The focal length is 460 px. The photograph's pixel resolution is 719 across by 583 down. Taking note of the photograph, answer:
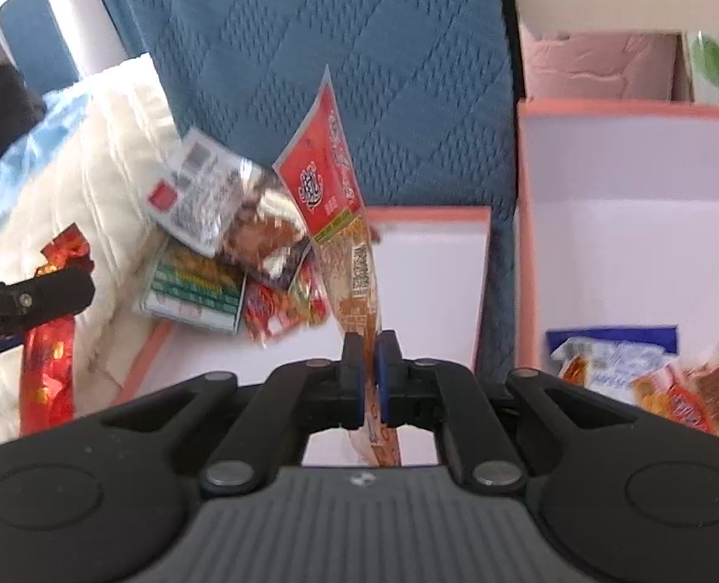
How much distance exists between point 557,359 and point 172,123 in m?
0.467

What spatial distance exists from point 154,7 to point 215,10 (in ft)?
0.219

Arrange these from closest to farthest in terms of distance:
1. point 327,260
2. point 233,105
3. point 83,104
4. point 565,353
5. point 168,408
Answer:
point 168,408, point 327,260, point 565,353, point 233,105, point 83,104

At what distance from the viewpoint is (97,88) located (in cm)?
67.4

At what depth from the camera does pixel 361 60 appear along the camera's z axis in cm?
40.0

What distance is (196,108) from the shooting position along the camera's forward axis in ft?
1.454

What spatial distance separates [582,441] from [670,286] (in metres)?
0.340

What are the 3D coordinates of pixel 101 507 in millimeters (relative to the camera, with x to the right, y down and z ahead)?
(-34, 29, 48)

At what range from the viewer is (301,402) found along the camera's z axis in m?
0.085

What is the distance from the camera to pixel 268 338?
0.426m

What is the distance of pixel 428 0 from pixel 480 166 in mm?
182

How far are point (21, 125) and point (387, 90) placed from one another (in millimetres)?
642

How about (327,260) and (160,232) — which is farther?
(160,232)

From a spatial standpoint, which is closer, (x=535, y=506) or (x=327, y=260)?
(x=535, y=506)

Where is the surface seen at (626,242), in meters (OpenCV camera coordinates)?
(0.238, -0.038, 0.355)

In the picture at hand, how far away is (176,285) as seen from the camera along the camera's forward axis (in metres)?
0.429

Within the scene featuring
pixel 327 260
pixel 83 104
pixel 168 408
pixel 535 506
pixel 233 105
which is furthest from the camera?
pixel 83 104

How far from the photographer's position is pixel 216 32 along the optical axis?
0.402 meters

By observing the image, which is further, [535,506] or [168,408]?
[168,408]

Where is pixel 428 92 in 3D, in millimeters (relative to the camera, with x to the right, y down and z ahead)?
(67, -193, 410)

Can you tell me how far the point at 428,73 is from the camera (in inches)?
15.50

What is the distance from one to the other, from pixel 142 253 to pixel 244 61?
0.729 ft

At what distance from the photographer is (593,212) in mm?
381
